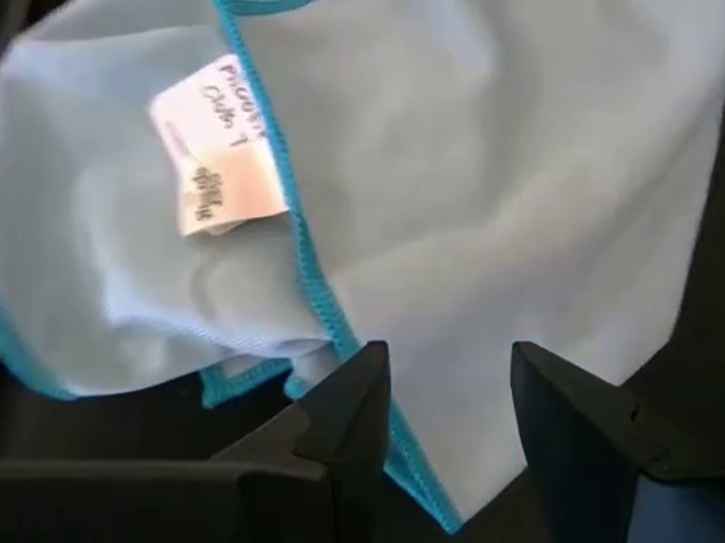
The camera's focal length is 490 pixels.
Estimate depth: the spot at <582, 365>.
approximately 15.6 centimeters

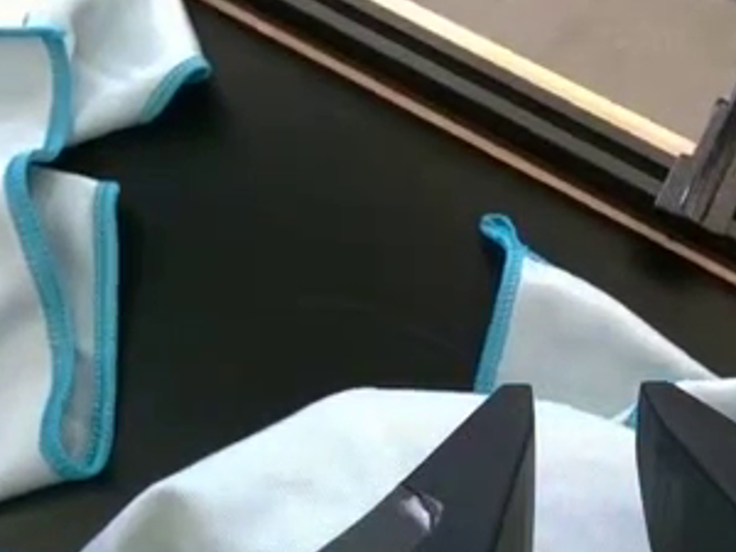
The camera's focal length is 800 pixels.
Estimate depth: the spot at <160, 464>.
approximately 26.2 centimeters

